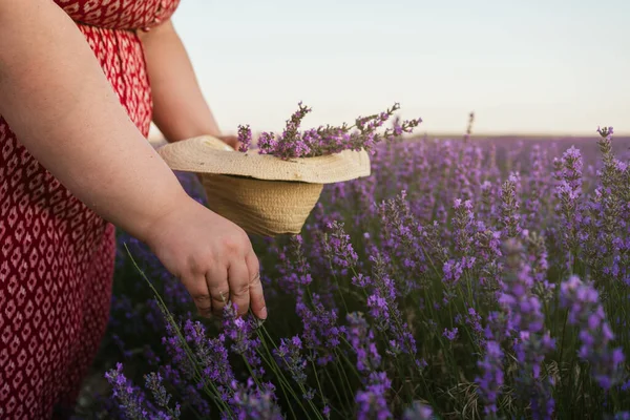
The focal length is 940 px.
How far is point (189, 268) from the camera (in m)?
1.125
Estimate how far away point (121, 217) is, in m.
1.149
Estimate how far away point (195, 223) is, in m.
1.136
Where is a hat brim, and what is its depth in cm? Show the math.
Location: (263, 163)
Edge pixels: (158, 152), (370, 171)
Apparent span = sqrt((370 - 158)^2 + (171 - 152)^2) = 213 px
True span: about 30.0 cm
Distance from the camera = focal length * true span / apparent span = 940 * 30.0 / 213 = 132.4 cm
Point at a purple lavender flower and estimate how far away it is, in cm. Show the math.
Location: (592, 331)
Edge pixels: (571, 276), (613, 384)
Apparent span = sqrt((613 - 571)^2 + (384 - 276)^2) = 116 px
True span: about 10.7 cm
Distance from the camera = focal length * true span / apparent span = 940 * 10.7 / 116 = 86.7 cm
